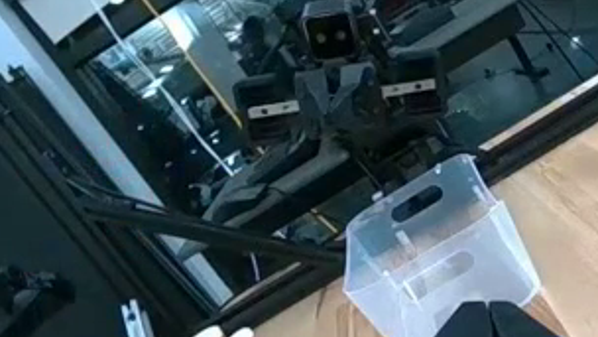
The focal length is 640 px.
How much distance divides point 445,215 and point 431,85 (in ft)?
0.43

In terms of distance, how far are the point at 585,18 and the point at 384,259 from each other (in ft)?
10.71

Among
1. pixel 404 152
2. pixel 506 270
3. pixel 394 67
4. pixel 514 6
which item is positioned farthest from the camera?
pixel 514 6

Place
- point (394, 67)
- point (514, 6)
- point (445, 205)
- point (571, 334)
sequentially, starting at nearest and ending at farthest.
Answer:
point (571, 334) < point (394, 67) < point (445, 205) < point (514, 6)

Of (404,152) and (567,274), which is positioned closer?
(567,274)

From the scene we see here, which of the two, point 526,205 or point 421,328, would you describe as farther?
point 526,205

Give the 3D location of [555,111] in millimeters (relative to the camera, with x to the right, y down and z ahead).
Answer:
(327, -75, 776)

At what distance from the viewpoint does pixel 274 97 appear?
1.974 feet

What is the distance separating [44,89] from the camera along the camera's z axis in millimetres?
3601

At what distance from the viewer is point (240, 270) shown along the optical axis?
983mm

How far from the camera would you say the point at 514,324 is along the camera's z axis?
88 mm

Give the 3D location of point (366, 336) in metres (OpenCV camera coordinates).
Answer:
(0.063, 0.156, 0.585)

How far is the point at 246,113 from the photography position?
60.7 cm

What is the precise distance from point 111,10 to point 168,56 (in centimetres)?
36.1

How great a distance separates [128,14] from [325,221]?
292.5cm

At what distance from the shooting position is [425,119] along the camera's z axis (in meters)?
0.60

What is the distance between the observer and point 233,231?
2.567 ft

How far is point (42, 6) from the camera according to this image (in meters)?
3.75

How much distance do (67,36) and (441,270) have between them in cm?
367.0

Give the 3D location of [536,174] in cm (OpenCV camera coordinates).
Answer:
(26.5, 0.5, 68.2)

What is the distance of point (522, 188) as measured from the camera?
0.67 m

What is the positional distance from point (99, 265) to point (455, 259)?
47.6 centimetres

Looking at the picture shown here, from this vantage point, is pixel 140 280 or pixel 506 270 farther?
pixel 140 280
